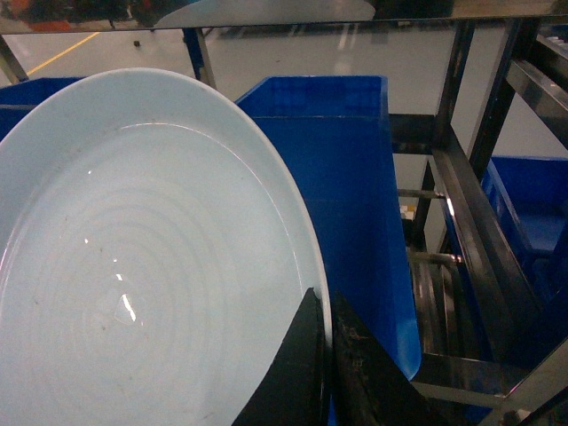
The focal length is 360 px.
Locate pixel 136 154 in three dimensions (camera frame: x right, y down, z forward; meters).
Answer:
(-0.060, -0.026, 0.139)

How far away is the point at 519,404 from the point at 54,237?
1.535 feet

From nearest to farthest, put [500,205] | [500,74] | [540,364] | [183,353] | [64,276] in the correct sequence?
1. [183,353]
2. [64,276]
3. [540,364]
4. [500,74]
5. [500,205]

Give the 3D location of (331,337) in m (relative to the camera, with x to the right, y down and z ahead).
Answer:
(0.010, 0.028, 0.085)

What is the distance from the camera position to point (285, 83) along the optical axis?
3.226 ft

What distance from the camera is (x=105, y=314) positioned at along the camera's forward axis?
135 mm

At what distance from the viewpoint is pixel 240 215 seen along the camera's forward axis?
0.118m

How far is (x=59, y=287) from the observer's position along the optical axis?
145mm

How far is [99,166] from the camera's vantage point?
146 mm

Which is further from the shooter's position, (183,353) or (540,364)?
(540,364)

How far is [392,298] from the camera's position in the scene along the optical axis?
0.910 ft

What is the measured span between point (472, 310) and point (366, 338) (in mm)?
542

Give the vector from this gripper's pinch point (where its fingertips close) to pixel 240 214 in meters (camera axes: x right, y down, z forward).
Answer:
(-0.025, -0.025, 0.017)

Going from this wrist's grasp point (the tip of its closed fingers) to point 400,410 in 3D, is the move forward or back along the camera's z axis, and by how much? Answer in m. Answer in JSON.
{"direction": "back", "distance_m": 0.040}

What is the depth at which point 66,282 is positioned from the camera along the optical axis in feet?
0.474

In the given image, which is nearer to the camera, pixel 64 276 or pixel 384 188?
pixel 64 276

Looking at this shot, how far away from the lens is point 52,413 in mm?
130

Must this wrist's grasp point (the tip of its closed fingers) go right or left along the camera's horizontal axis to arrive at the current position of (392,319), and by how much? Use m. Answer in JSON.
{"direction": "right", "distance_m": 0.070}

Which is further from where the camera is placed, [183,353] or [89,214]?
[89,214]

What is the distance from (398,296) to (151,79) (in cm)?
23.1

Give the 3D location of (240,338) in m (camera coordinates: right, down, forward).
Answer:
(-0.016, 0.037, 0.113)

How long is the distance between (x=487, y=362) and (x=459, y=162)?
0.590m

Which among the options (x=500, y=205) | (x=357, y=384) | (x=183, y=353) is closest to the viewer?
(x=357, y=384)

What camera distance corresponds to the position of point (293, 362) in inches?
2.79

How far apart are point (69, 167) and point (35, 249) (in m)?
0.039

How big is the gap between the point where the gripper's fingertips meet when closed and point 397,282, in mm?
205

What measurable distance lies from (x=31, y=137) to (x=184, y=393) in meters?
0.116
